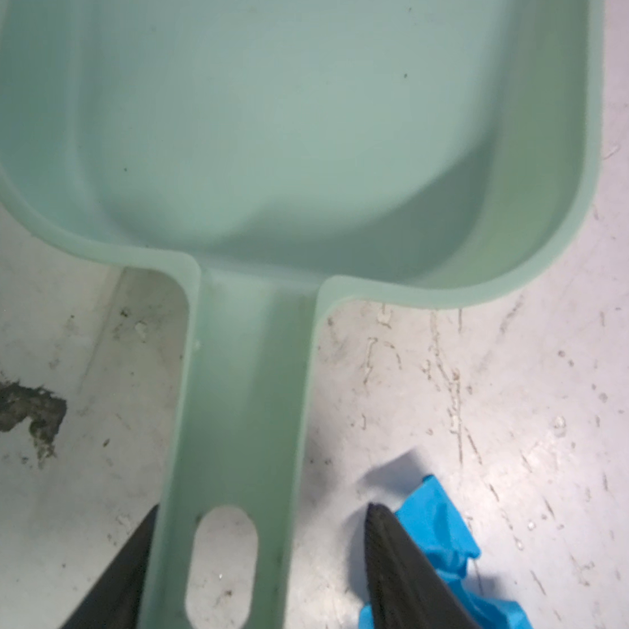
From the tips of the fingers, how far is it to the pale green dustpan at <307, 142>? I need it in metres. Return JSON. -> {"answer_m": 0.099}
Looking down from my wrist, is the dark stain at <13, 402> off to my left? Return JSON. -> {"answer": true}
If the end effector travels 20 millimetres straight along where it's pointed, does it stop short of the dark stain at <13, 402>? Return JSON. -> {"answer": true}
